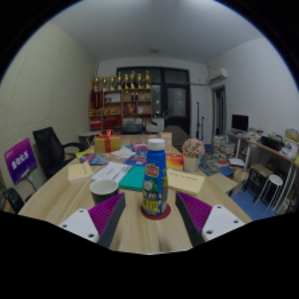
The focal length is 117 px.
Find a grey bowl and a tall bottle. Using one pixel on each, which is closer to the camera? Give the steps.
Grey bowl: at (104, 190), depth ≈ 30.5 cm
Tall bottle: at (155, 176), depth ≈ 26.8 cm
Compare the depths: 26.8 < 30.5
Closer: tall bottle
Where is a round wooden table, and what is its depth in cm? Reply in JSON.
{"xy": [140, 238], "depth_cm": 22.0}
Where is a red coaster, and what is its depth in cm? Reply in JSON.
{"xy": [156, 216], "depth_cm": 29.2}
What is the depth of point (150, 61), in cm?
299.9
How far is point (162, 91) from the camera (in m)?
3.39
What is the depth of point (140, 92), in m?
3.14
